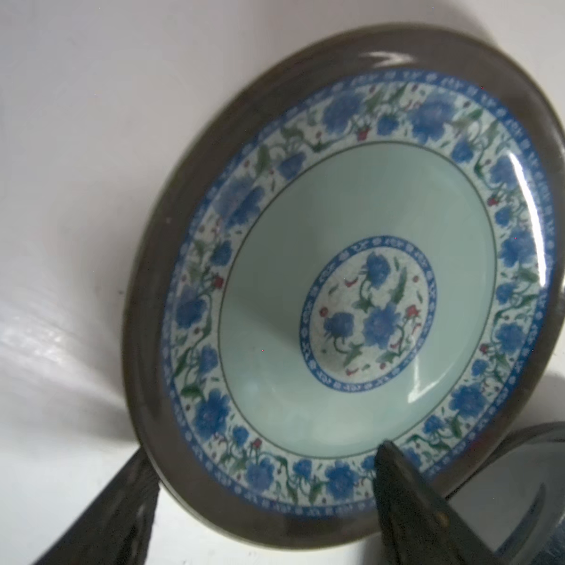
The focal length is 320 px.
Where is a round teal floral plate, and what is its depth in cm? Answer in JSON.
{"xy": [353, 293], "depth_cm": 10.7}
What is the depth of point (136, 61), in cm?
7.2
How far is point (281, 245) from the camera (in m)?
0.094
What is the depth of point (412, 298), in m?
0.115
